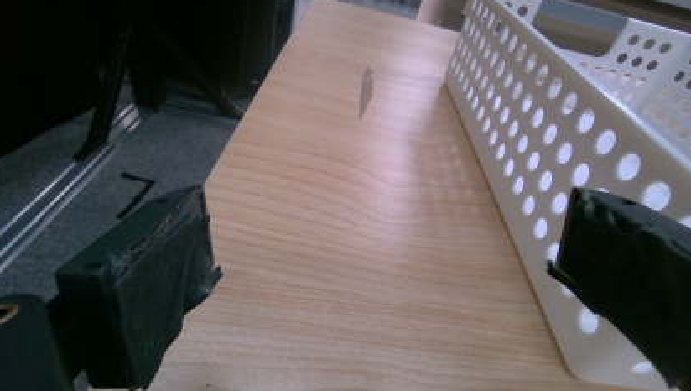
What's the as-the-crow-flies distance from pixel (535, 173) to the basket at (561, 111) in centimeters? Leave out the unit.
3
camera to the dark scuff at (366, 89) distance pls
(Unit: centimeters) Leave out the unit.
28
How far is pixel (535, 173) from me, looking through this camera in centimeters? Leave out the unit.
17
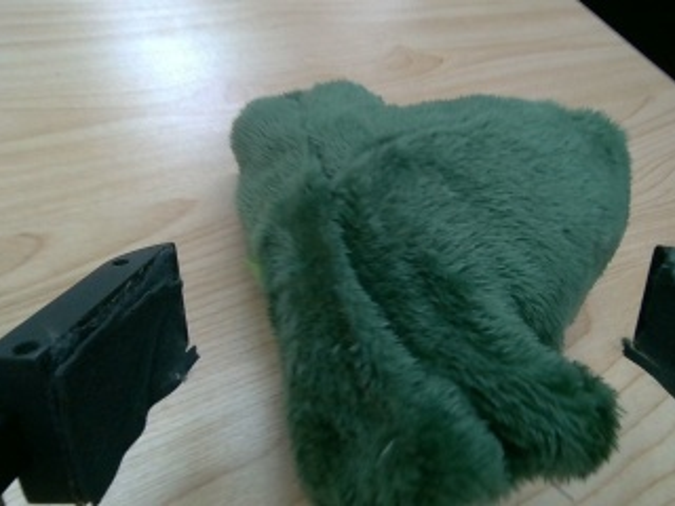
What's the as-the-crow-flies distance from the plush toy at (444, 262) to pixel (15, 224) in centimeters? Leave out the unit.
15
camera to the plush toy at (444, 262) distance pls
(Unit: centimeters) Leave out the unit.
9
How far is pixel (500, 218) from me, looking through this camera in centimeters? Leave out the unit.
10
